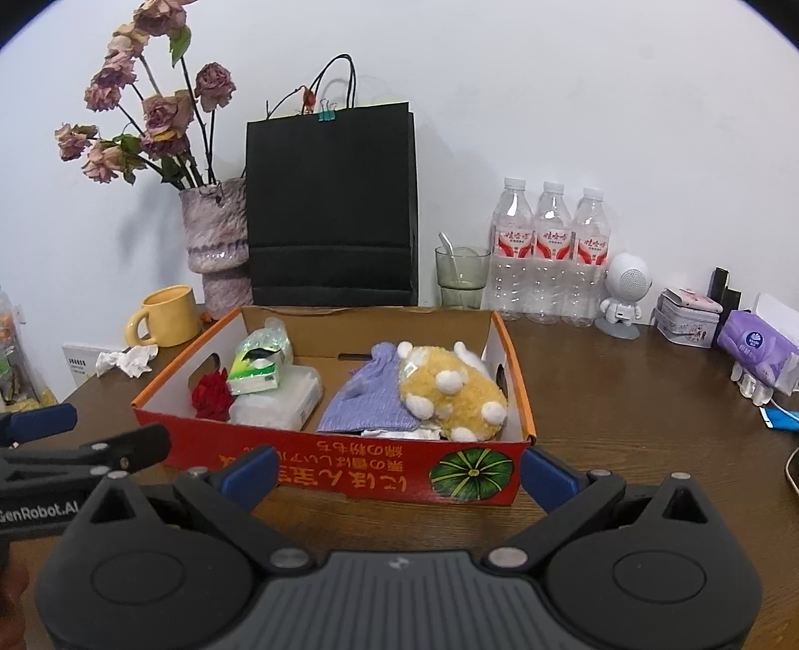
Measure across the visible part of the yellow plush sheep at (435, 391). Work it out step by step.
True size ≈ 8.7 cm
Edges: (399, 391), (501, 391)
Size in the image = 501 − 399 = 102 px
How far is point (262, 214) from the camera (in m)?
0.501
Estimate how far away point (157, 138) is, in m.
0.362
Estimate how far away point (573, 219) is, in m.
0.521
